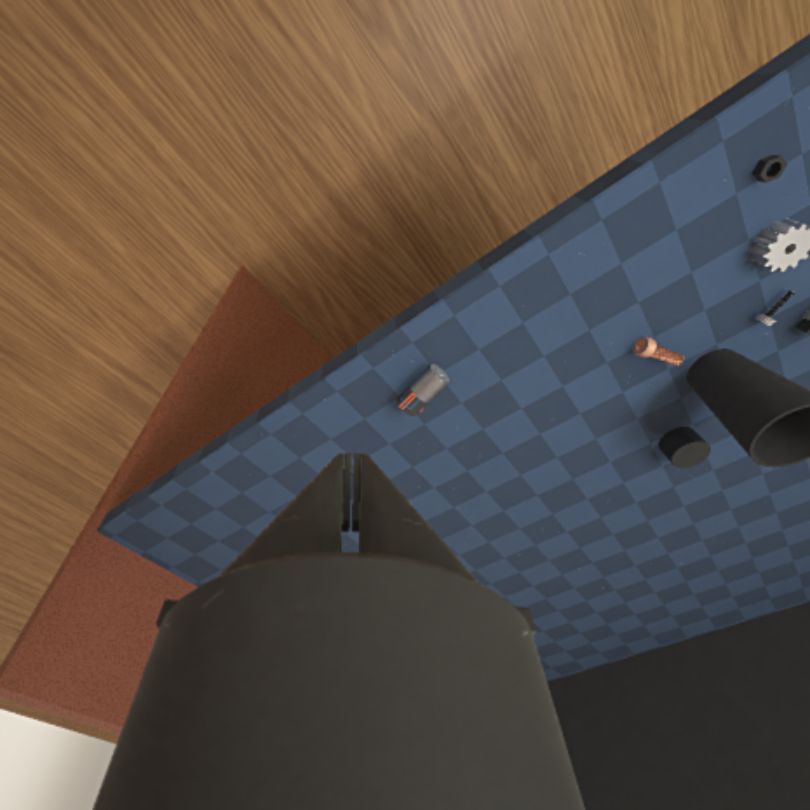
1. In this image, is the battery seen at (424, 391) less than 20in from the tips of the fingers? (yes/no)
yes
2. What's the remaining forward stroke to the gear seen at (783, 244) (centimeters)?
23.5cm.
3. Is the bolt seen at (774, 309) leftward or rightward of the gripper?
I'd say right.
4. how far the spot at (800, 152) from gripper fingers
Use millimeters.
The fingertips are 420mm from the spot at (800, 152).
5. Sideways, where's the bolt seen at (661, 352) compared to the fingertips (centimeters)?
I'd say 28.1cm right.
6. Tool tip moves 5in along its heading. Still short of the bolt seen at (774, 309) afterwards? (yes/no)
yes
